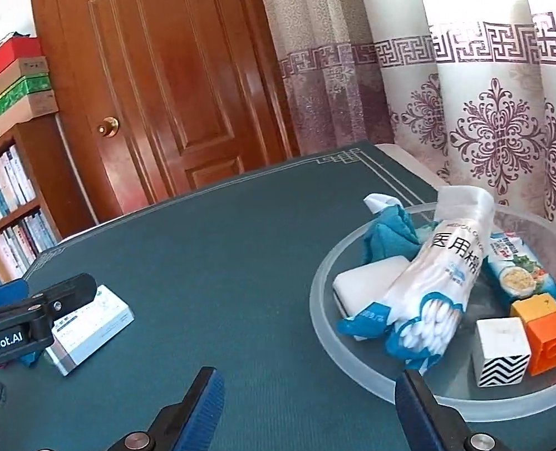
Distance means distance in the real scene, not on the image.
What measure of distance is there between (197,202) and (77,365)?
0.368 meters

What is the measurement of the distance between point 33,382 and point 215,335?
0.776 feet

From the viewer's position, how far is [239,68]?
1.027 m

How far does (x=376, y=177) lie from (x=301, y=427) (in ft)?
1.260

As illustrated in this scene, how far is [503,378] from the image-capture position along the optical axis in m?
0.153

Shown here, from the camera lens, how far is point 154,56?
38.71 inches

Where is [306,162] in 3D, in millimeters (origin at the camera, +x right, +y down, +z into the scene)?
(51, -116, 621)

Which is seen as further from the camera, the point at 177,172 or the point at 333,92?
the point at 177,172

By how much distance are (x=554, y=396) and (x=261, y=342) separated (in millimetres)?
207

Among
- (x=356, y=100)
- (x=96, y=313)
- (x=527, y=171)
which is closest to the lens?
(x=96, y=313)

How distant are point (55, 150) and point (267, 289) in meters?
1.104

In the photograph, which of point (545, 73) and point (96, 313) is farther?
point (96, 313)

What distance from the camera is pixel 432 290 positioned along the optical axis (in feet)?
0.564

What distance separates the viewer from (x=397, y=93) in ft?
1.760

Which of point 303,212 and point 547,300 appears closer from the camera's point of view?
point 547,300

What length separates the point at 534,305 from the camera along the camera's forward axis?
0.540 feet

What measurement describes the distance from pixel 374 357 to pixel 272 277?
0.500ft

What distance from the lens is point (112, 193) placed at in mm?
1158

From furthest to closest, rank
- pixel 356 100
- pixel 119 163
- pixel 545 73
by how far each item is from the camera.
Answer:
pixel 119 163
pixel 356 100
pixel 545 73

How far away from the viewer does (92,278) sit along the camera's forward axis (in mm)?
195

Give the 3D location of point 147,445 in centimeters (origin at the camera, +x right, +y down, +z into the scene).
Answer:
(-3.4, 5.2, 6.7)

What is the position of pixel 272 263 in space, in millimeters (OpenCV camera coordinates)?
(-5, 40, 353)

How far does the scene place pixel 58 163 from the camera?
1022mm
